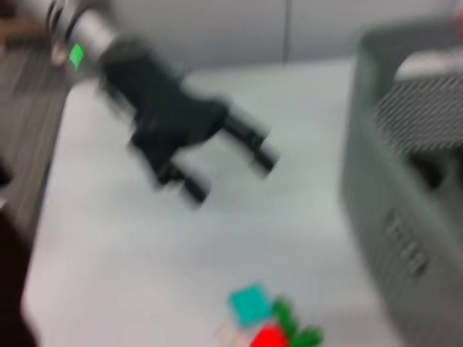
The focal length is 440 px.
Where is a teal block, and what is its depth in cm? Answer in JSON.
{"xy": [249, 304], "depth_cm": 38.6}
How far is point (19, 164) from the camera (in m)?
1.548
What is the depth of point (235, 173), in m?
0.517
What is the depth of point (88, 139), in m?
0.569
